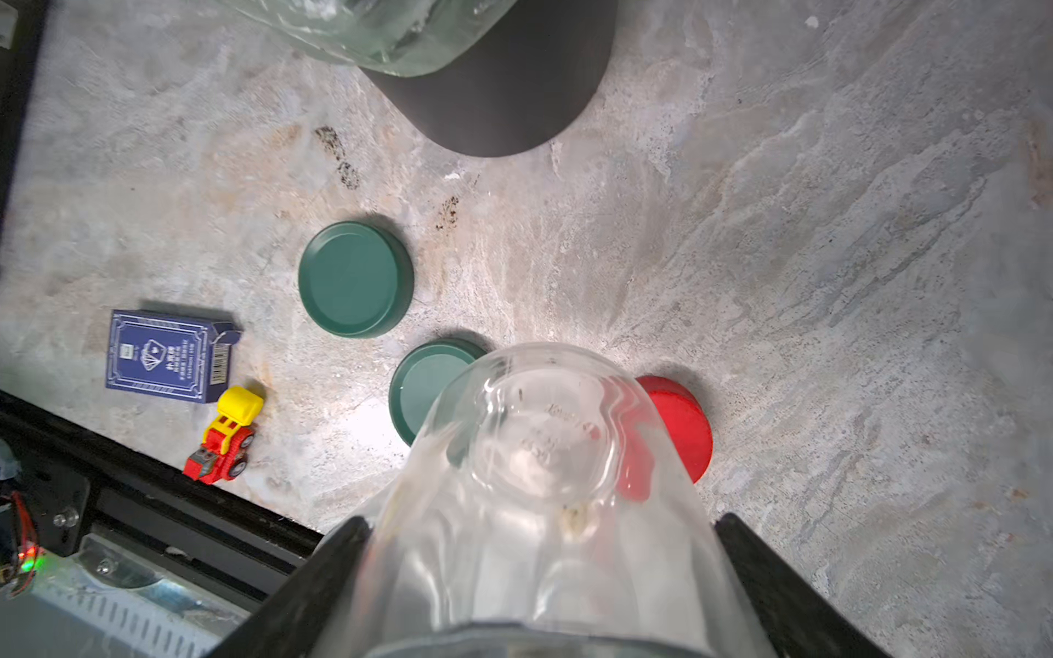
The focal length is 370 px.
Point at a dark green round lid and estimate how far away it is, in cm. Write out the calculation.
Position in the image: (356, 268)
Endpoints: (298, 279), (413, 279)
Span in the image = 413 - 298 = 115 px
True span ~ 8.3 cm
Distance = focal length * true span / span in the image = 370 * 8.3 / 115 = 26.7 cm
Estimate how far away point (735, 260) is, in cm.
26.4
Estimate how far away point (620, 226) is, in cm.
27.1
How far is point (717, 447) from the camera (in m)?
0.269
